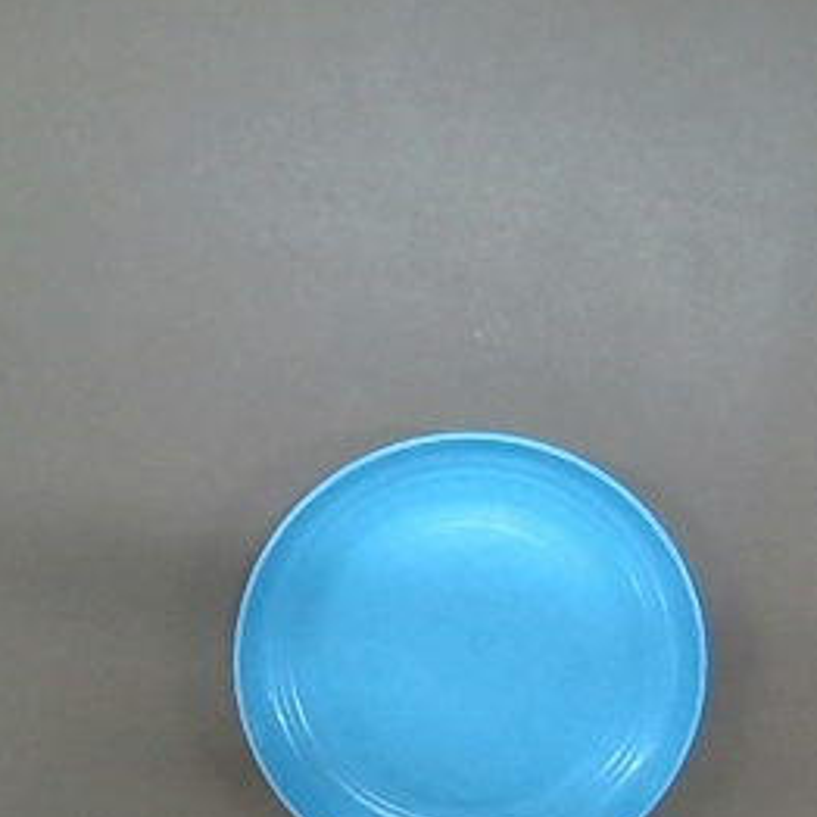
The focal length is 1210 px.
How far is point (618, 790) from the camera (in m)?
0.52
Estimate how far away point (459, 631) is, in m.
0.52
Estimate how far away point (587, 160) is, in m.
0.50
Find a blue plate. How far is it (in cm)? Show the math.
Position in the image: (472, 662)
Endpoints: (235, 662), (706, 662)
Span in the image = 706 - 235 = 471 px
Actual span ≈ 19.8 cm
Distance from the camera = focal length × actual span / span in the image = 1210 × 19.8 / 471 = 50.9 cm
